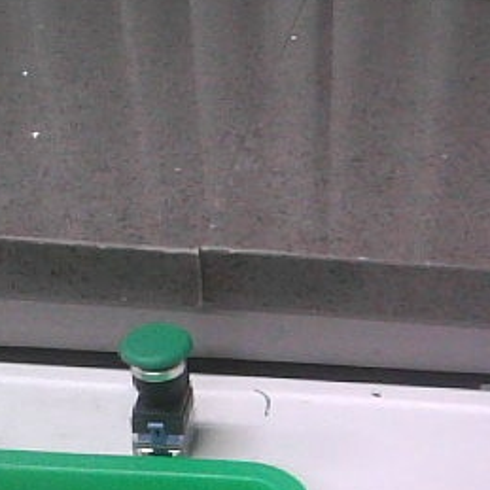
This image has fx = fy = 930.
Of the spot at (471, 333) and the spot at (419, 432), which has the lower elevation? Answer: The spot at (419, 432) is lower.
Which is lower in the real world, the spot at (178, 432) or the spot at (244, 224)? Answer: It's the spot at (178, 432).
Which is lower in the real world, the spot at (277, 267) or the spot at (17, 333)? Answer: The spot at (17, 333) is lower.
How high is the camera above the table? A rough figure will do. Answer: It's 36 cm up.
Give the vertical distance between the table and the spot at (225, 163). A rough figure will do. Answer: It's 9 cm up.
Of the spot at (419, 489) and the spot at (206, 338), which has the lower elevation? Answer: The spot at (419, 489) is lower.
